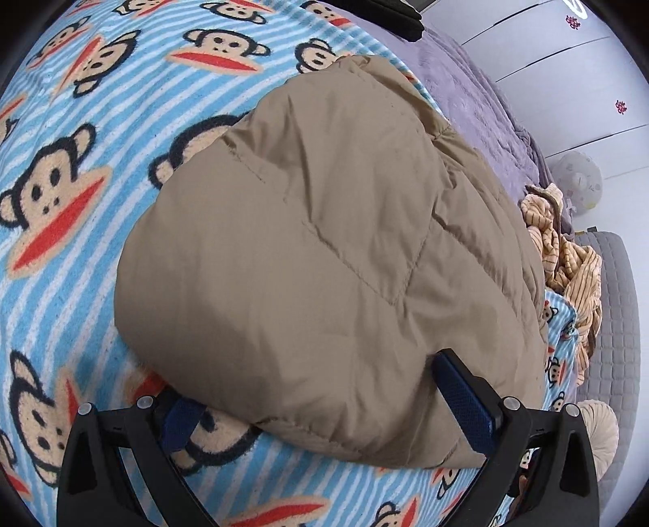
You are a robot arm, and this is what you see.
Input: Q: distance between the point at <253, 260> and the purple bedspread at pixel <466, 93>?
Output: Approx. 26.8 inches
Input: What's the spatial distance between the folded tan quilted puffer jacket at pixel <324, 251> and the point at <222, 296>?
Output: Approx. 1.7 inches
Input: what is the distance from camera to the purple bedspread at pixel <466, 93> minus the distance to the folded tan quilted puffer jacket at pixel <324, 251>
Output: Approx. 12.9 inches
